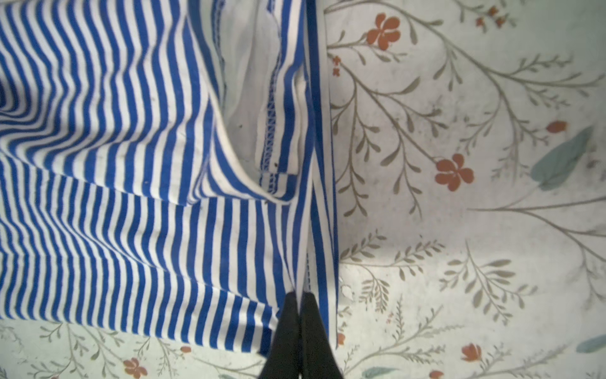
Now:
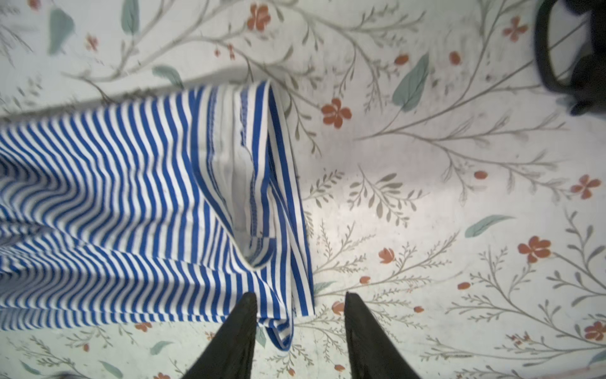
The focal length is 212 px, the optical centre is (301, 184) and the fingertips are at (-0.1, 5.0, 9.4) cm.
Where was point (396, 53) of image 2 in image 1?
[552, 117]
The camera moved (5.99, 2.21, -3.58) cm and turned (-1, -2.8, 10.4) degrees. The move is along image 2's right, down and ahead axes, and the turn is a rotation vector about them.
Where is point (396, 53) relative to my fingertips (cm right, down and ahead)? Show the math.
Same point in image 1: (552, 117)
Lens distortion: small
With the camera's turn undone = (552, 117) rotated by (1, 2.8, -10.4) degrees = (562, 60)
Shift in x = 562 - 396 = 166 px
Pixels from centre = 562 - 301 = 261 px
Depth = (focal length * move right - pixels from centre * move ahead) / shift = (212 * 5.99 - 261 * (-3.58)) / 166 = (1269.88 - (-934.38)) / 166 = 2204.26 / 166 = 13.3 cm
Right of the camera ≈ 6.0 cm
Down from the camera ≈ -7.7 cm
Offset = (right, down, depth) - fingertips = (6.0, -7.7, 13.3) - (-0.1, 5.0, 9.4) = (6.1, -12.7, 3.9) cm
Between the fingers? no
